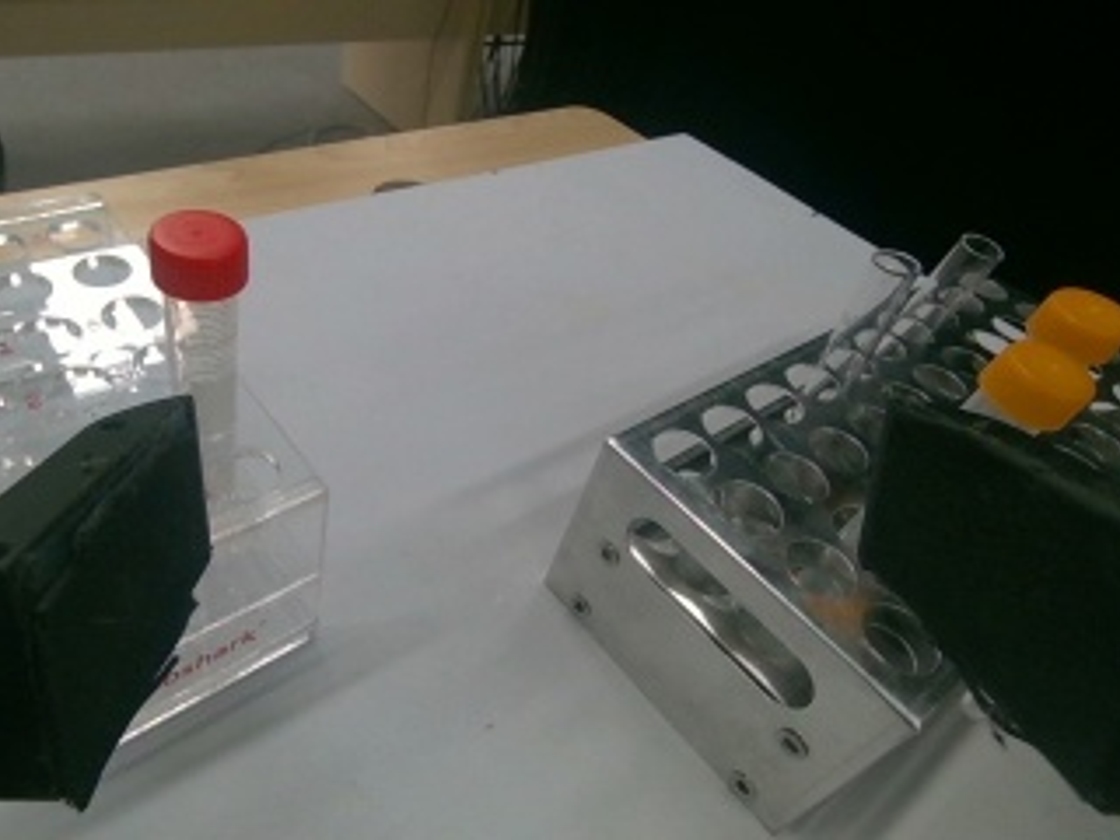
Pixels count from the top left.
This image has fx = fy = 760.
If a gradient fades the image to black at its top edge, which of the red screw cap at (201,239) or the orange cap at (1034,376) would be dimmed more?
a. the red screw cap
b. the orange cap
-> a
If this photo were turned upside down, which would then appear higher in it: the red screw cap at (201,239) or the orange cap at (1034,376)?
a. the red screw cap
b. the orange cap
-> b
